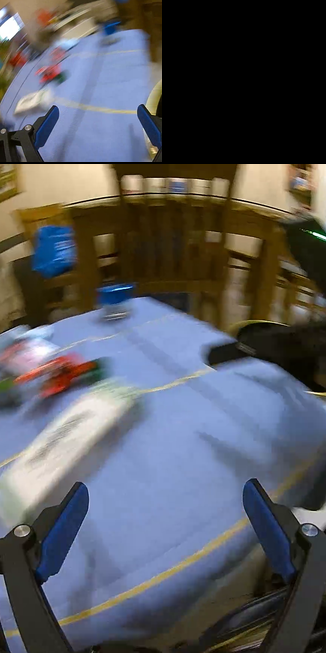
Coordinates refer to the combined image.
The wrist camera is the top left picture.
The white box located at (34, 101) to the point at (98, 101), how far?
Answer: Roughly 146 millimeters
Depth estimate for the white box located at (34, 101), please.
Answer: Roughly 217 millimeters
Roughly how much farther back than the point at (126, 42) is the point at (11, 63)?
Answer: Roughly 1426 millimeters
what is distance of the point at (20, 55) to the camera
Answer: Roughly 1884 millimeters
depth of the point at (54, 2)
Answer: Roughly 2676 millimeters
